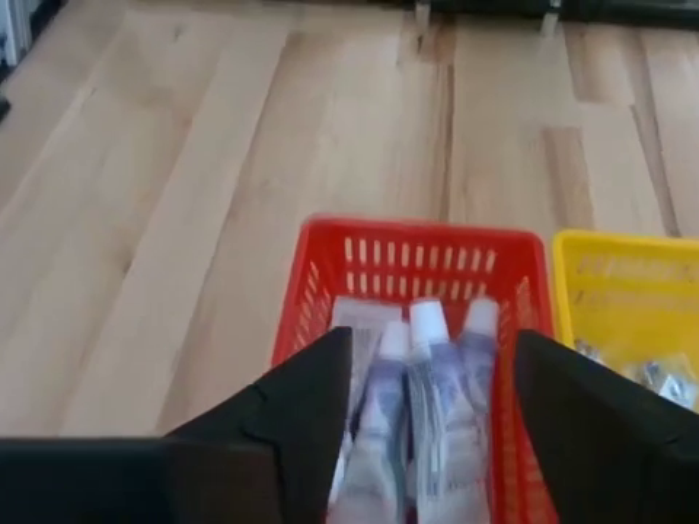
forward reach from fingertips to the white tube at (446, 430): 60 mm
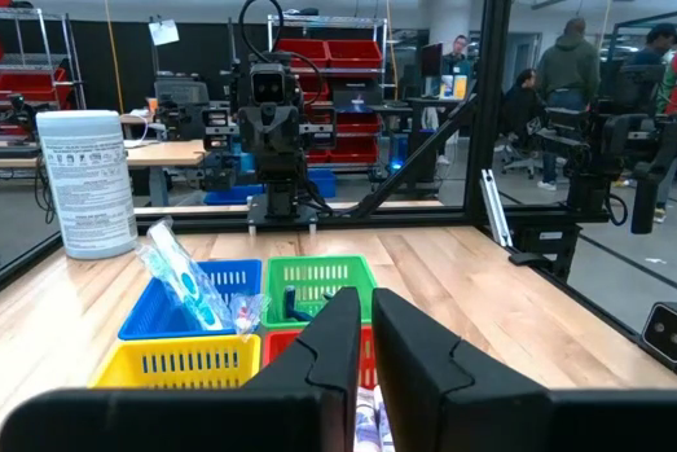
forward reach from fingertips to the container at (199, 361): 183 mm
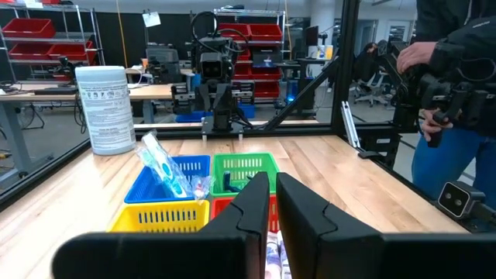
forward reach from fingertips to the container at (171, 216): 182 mm
